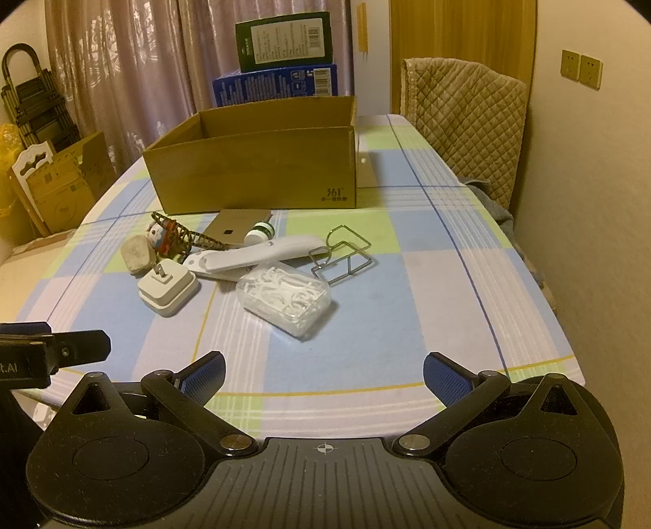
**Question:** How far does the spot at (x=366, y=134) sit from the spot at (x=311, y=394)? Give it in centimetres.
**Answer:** 64.6 cm

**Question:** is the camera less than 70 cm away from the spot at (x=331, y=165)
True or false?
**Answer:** True

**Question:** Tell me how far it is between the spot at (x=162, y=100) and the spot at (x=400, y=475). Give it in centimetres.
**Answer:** 196.4 cm

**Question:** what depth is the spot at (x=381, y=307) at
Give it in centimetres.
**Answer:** 30.9 cm

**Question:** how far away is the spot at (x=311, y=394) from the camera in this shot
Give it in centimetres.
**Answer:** 24.7 cm

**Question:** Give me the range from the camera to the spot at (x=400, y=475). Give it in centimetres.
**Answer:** 4.7 cm

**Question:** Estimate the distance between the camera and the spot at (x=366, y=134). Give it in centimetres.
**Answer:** 68.7 cm

